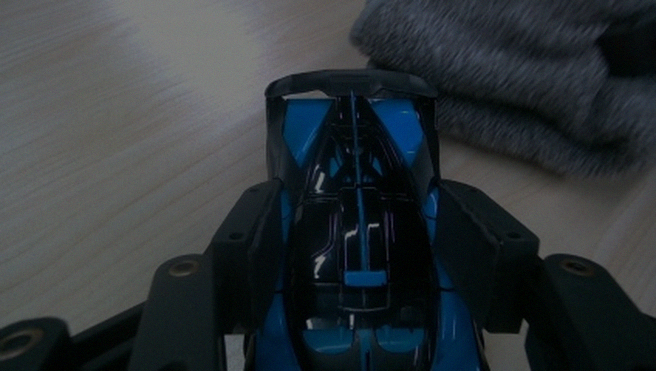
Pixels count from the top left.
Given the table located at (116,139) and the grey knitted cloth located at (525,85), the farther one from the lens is the table.
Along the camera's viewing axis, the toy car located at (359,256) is 8.6 cm out.
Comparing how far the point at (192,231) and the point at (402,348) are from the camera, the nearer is the point at (402,348).
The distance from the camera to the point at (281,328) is 8.1 cm.
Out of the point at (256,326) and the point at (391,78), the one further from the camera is the point at (391,78).
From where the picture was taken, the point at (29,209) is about 14.1 cm away.
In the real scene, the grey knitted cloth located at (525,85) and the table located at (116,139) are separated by 18.7 cm, point to point.
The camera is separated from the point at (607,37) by 13.0 cm.
